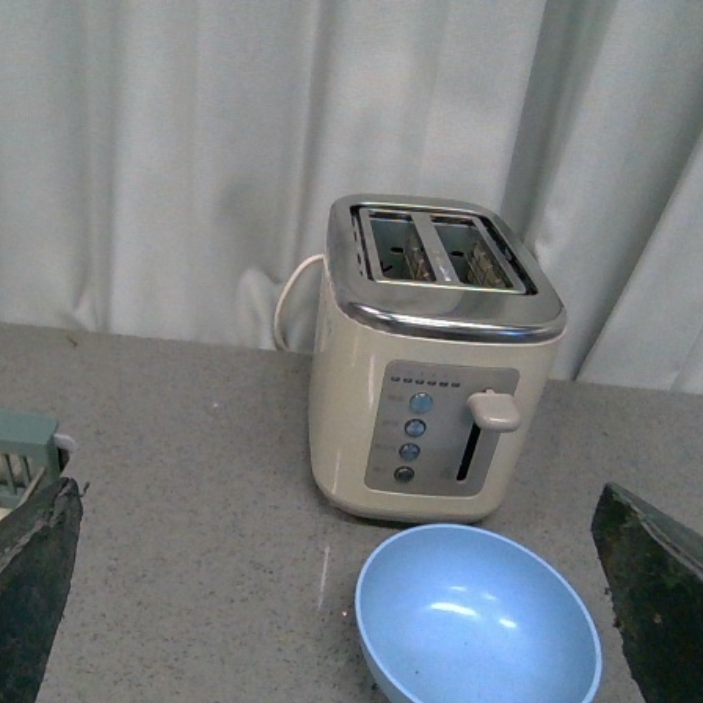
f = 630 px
Question: if the hand moves 8 centimetres straight ahead, does it still fall short of the blue bowl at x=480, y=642
Write 1 for yes and 0 for no.
Answer: 1

Question: In the image from the wrist camera, what shift lines the gripper up on the blue bowl (cm)? Roughly is fine. Write numbers in words.
Answer: twelve centimetres right; twenty-seven centimetres down

